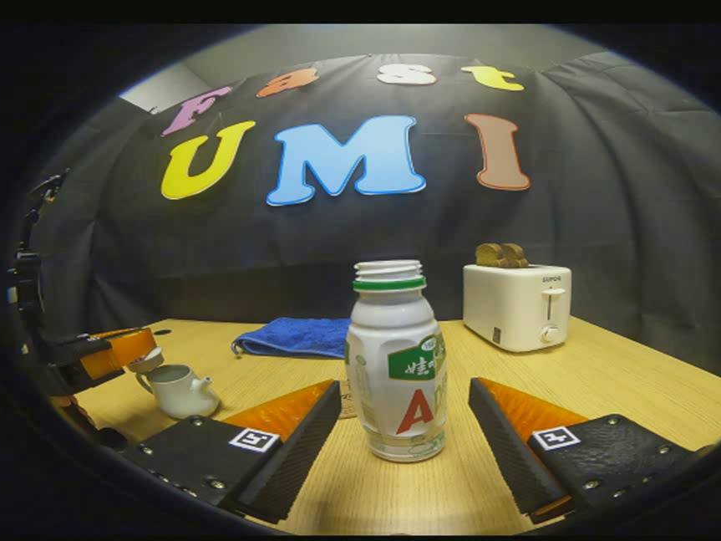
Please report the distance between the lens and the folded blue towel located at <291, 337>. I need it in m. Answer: 0.410 metres
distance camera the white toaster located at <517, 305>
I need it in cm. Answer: 31.1 centimetres
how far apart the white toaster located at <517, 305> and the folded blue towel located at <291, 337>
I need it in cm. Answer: 36.7 centimetres
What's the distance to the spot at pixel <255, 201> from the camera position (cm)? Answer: 56.9 centimetres
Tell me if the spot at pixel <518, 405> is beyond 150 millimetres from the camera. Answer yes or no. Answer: No
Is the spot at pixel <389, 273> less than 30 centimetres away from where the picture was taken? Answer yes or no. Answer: Yes
